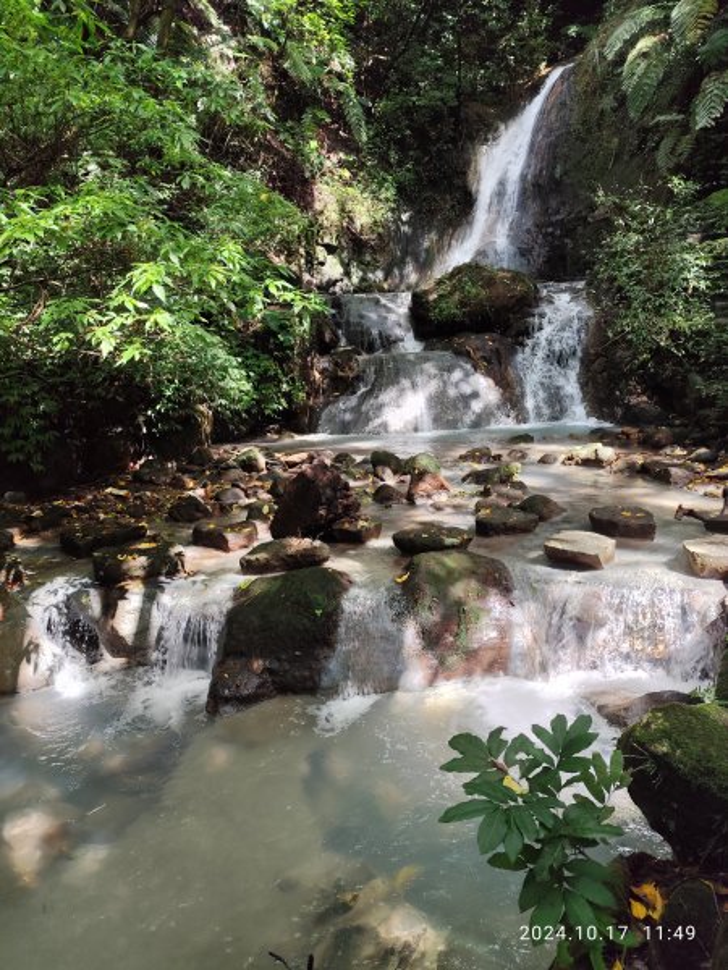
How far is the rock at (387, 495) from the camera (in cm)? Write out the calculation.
Edge pixels: (372, 495), (405, 495)
True size ≈ 33.9 cm
Size in pixels = 405 - 372 = 33 px
Focal length ≈ 620 px
Depth = focal length × true size / size in pixels = 620 × 33.9 / 33 = 636.9 cm
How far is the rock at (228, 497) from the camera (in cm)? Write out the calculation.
Edge pixels: (215, 499), (245, 495)
True size ≈ 32.0 cm
Size in pixels = √((245 - 215)² + (499 - 495)²) = 30 px
Depth = focal length × true size / size in pixels = 620 × 32.0 / 30 = 661.3 cm
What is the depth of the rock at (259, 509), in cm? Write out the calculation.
Edge pixels: (246, 505), (276, 505)
True size ≈ 29.1 cm
Size in pixels = 276 - 246 = 30 px
Depth = focal length × true size / size in pixels = 620 × 29.1 / 30 = 601.4 cm
